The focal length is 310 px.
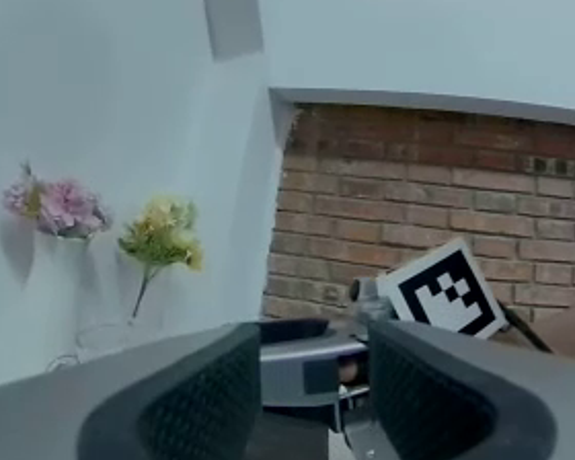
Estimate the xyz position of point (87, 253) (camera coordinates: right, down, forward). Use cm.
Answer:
(-34.9, 4.9, 50.6)

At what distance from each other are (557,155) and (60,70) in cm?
112.9

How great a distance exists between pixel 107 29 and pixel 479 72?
0.799m

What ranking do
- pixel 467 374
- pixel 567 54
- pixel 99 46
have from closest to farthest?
pixel 467 374
pixel 99 46
pixel 567 54

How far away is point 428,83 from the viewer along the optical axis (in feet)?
2.083

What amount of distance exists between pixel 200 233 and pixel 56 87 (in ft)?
1.353

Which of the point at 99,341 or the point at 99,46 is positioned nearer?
the point at 99,46

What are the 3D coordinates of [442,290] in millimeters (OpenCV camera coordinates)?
(92, 38, 173)

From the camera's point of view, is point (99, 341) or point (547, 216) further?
point (547, 216)

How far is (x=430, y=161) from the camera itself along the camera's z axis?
0.762 m

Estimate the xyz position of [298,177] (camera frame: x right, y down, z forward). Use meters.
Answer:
(0.031, -0.146, 0.859)

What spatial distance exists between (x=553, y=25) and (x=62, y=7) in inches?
42.82

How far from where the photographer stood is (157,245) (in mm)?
526

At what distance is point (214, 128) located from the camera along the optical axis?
714 mm

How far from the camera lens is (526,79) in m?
0.564

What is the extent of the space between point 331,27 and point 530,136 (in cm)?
63.3

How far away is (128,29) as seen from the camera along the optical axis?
0.474 meters

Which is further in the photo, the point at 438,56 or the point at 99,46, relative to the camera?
the point at 438,56

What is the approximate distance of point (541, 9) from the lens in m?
0.542

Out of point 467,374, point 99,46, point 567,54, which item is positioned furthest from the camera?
point 567,54

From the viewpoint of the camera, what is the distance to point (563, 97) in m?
0.536

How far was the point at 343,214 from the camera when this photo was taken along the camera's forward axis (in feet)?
2.683

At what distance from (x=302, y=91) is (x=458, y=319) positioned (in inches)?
27.65
